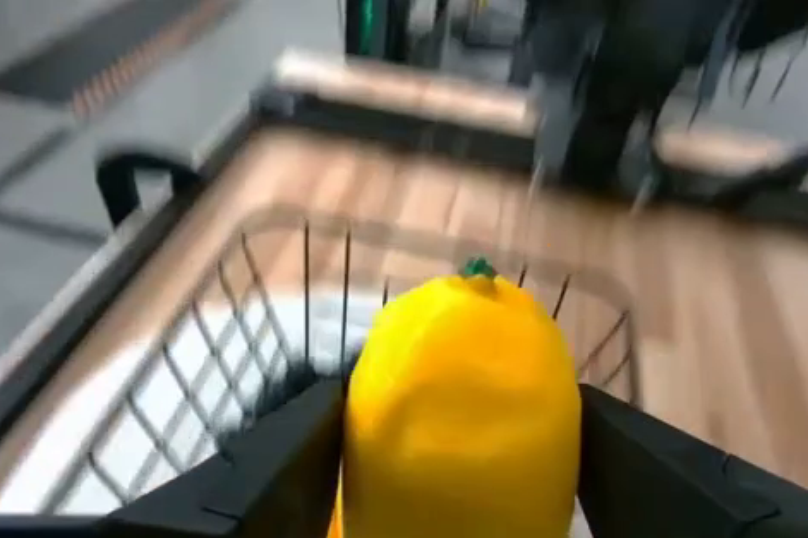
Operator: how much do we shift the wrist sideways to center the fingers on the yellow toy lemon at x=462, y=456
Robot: My estimate is 0.3 cm to the left.
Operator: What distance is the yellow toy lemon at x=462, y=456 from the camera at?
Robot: 8.2 cm.
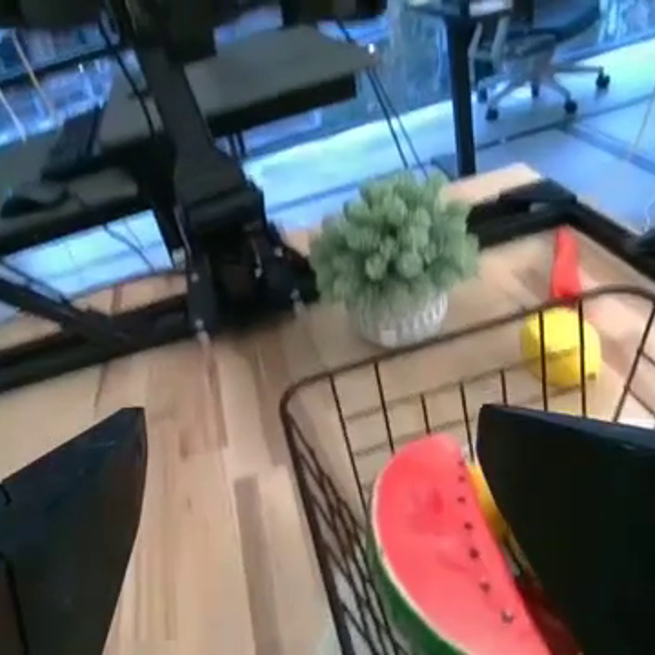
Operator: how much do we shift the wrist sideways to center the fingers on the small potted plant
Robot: My estimate is 9.4 cm to the right.
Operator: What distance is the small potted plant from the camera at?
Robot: 47.0 cm.
